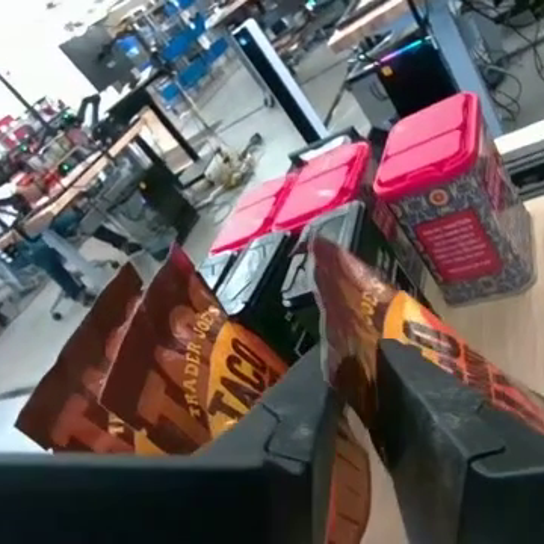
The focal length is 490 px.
**Question:** If the camera panned right, would the red boxes at x=455, y=197's distance from the centre of the view grow?
**Answer:** No

**Question:** A hand reaching in from which edge of the photo is more likely to knock the red boxes at x=455, y=197, right or left?
**Answer:** Right

